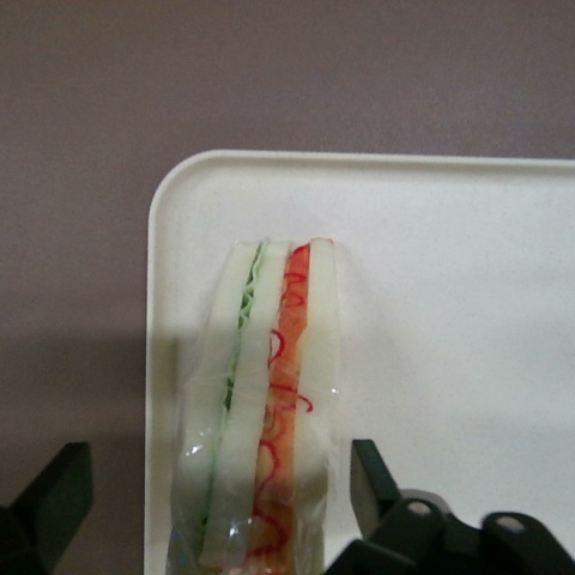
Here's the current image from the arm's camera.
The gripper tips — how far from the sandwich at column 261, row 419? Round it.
Around 1 centimetre.

